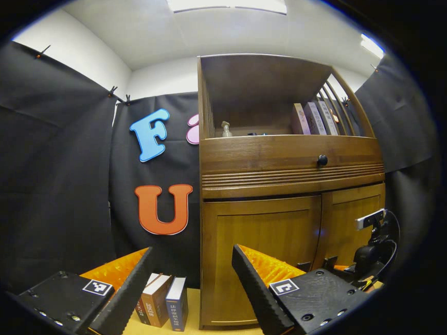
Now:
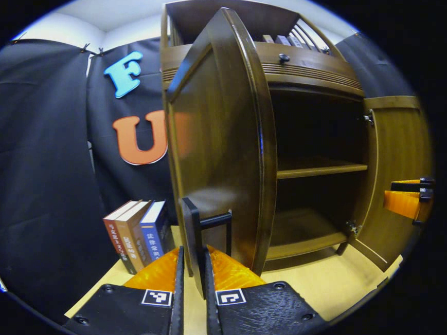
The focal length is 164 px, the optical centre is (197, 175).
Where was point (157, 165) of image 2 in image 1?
[176, 237]
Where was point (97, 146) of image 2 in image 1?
[117, 209]
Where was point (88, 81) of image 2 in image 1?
[113, 135]
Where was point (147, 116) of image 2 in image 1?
[170, 188]
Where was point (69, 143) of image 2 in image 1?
[88, 200]
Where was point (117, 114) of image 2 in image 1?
[139, 179]
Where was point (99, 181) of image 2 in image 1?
[114, 240]
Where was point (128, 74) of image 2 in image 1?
[154, 136]
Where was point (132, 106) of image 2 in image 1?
[155, 174]
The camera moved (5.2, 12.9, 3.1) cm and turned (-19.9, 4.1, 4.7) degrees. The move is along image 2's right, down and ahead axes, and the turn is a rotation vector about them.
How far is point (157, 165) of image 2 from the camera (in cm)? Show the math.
In image 1: (176, 237)
Lens distortion: too large to triangulate
Depth by eye ≈ 74.2 cm
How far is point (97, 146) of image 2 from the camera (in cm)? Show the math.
In image 1: (117, 209)
Lens distortion: too large to triangulate
Depth by eye ≈ 72.2 cm
